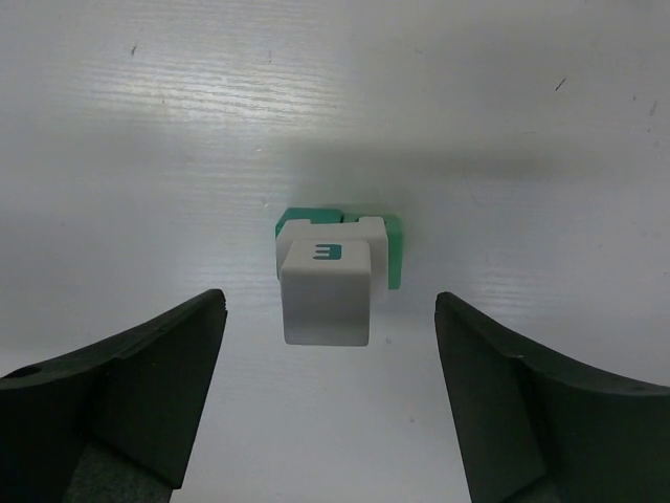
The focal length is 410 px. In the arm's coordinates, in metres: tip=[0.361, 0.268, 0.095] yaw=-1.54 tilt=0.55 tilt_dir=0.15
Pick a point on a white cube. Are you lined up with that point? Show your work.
White cube: at (325, 275)
Going straight down, the gripper lands at: (328, 301)
Offset right in the picture ≈ 0.000 m
Offset up in the picture ≈ 0.014 m
Picture right, in the arm's axes = (cos(yaw), sin(yaw)) = (cos(-1.54), sin(-1.54)) = (0.031, -1.000)
Picture up, in the arm's axes = (-sin(yaw), cos(yaw)) = (1.000, 0.031)
Move = offset right × picture right + offset up × picture up = 0.000 × (0.031, -1.000) + 0.014 × (1.000, 0.031) = (0.014, 0.000) m
Goal = tip + move = (0.361, 0.268) + (0.014, 0.000) = (0.375, 0.268) m
Distance to move = √(0.014² + 0.000²) = 0.014 m
Lined up (within 0.02 m)? 0.014 < 0.02, so yes
